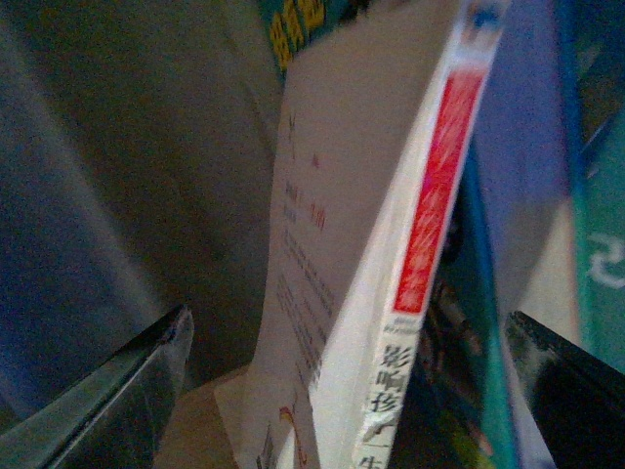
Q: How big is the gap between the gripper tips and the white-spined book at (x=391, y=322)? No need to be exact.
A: approx 3 cm
